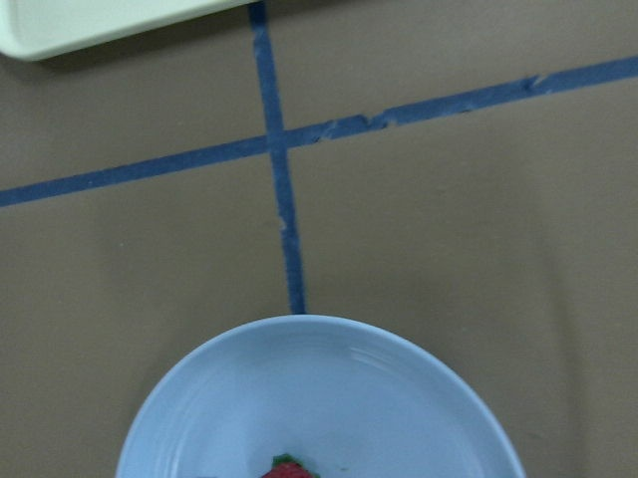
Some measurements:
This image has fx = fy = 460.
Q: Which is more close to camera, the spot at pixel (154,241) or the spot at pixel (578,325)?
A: That would be the spot at pixel (578,325).
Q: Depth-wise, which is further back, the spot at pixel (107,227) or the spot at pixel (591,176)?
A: The spot at pixel (107,227), it's more distant.
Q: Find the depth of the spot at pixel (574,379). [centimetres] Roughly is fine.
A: Close to 22 centimeters.
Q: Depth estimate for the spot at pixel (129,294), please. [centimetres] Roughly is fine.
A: It's about 26 centimeters away.
